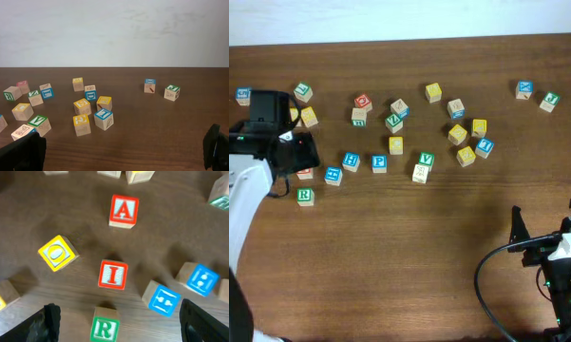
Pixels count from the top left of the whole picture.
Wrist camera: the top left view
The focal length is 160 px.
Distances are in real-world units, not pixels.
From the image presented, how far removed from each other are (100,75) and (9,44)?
1.324 ft

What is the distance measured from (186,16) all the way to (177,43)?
9.0 cm

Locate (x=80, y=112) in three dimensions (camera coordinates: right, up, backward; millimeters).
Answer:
(-79, -61, -359)

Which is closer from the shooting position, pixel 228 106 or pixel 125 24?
pixel 228 106

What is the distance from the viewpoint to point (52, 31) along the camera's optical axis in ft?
1.924

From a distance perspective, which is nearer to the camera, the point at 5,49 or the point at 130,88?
the point at 130,88

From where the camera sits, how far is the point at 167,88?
0.410 m

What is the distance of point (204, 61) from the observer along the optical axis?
1.920ft

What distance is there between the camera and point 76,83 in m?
0.466

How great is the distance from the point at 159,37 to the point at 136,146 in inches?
16.28

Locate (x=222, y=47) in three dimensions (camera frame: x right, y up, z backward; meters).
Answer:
(0.393, 0.139, -0.555)

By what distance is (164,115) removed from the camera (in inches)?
14.27

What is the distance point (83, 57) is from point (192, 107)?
0.438m

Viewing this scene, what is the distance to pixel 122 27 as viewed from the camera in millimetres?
555

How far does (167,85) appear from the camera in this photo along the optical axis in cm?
48.8

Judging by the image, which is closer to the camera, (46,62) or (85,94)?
(85,94)

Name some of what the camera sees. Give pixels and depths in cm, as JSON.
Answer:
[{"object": "plain off-white wall", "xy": [108, 33], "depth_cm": 57.0}]

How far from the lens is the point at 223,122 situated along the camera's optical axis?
1.093 ft
